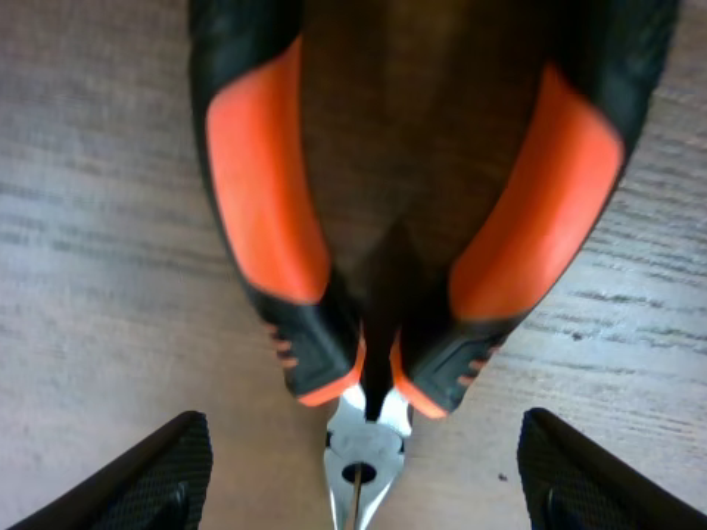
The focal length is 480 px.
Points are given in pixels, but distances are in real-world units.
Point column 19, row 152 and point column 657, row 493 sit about 110 mm from each other.
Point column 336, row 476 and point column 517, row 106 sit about 92 mm from each other.
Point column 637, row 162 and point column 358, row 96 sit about 47 mm from each other.
